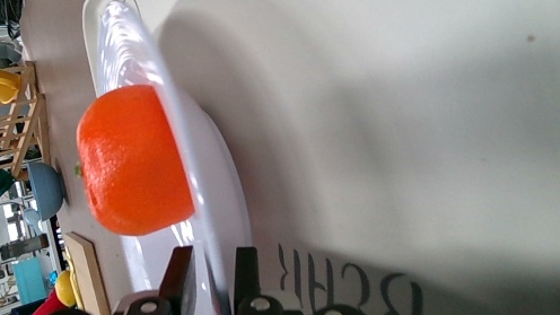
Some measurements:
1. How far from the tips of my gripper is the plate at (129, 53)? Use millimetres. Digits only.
119
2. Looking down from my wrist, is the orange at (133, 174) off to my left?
Yes.
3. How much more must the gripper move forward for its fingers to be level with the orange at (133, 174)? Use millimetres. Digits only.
22
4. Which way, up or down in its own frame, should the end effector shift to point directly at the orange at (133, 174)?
up
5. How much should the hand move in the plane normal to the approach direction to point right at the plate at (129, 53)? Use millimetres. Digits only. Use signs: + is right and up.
(-47, 82)
